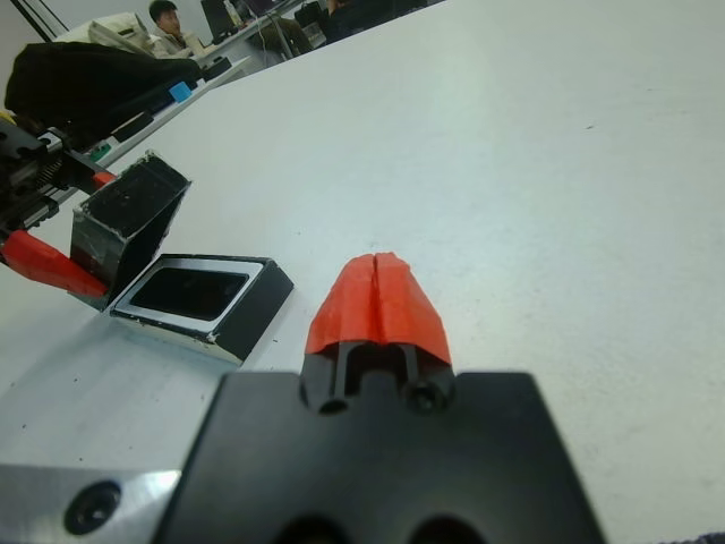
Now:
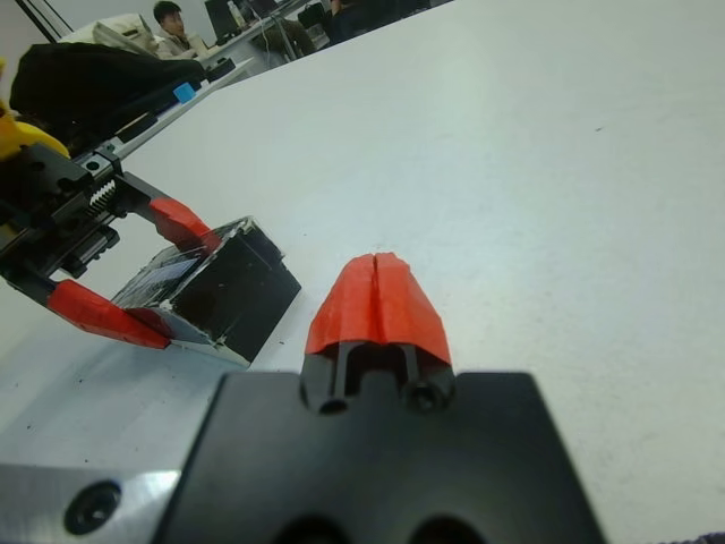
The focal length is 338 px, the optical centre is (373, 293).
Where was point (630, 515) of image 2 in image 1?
[616, 508]
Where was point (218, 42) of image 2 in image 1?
[214, 41]
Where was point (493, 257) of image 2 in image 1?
[484, 255]
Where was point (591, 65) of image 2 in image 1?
[584, 63]
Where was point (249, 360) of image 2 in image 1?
[242, 359]
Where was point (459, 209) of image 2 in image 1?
[452, 206]
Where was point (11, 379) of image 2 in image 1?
[6, 378]
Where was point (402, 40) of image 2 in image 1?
[398, 38]
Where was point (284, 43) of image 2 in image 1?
[281, 42]
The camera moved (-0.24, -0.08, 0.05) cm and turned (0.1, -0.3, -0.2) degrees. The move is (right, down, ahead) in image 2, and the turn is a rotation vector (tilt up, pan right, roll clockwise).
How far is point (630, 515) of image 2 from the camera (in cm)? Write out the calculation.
In image 1: (616, 508)
Lens distortion: small
With the camera's turn undone = (616, 508) rotated by (-0.1, 0.3, 0.2) degrees = (618, 511)
Parallax in x = 618 − 630 = -12 px
Pixels from centre = 618 − 373 = 245 px
Depth = (focal length × move right − pixels from centre × move ahead) / parallax = (338 × (-0.24) − 245 × 0.05) / (-12) = (-81.12 − 12.25) / (-12) = -93.37 / (-12) = 7.8 cm
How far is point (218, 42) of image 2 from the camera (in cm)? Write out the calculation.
In image 1: (214, 41)
Lens distortion: small
With the camera's turn undone = (214, 41) rotated by (-0.1, 0.3, 0.2) degrees = (217, 42)
Parallax in x = 217 − 218 = -1 px, too small to triangulate
Depth ≈ 203.9 cm
